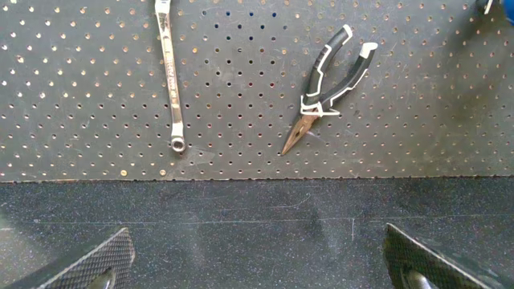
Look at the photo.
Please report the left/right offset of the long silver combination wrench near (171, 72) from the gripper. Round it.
Left by 11 cm
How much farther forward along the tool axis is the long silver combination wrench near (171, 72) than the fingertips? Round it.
23 cm
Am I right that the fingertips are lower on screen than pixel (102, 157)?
Yes
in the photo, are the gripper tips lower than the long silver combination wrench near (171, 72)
Yes
